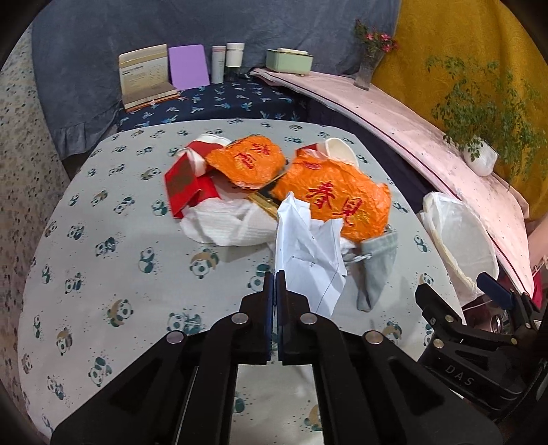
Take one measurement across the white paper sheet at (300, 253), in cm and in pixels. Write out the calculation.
True size: about 4.6 cm
Edges: (275, 252), (341, 256)
Apparent size = sqrt((341 - 275)^2 + (256 - 252)^2) = 66 px
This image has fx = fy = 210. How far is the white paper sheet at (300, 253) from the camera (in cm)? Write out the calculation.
Distance from the camera = focal length * true size / apparent size = 210 * 4.6 / 66 = 14.6 cm
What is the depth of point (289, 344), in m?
0.068
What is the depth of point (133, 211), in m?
0.252
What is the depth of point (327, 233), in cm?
14.7
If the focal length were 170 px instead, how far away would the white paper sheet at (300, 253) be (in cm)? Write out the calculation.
Distance from the camera = focal length * true size / apparent size = 170 * 4.6 / 66 = 11.8 cm
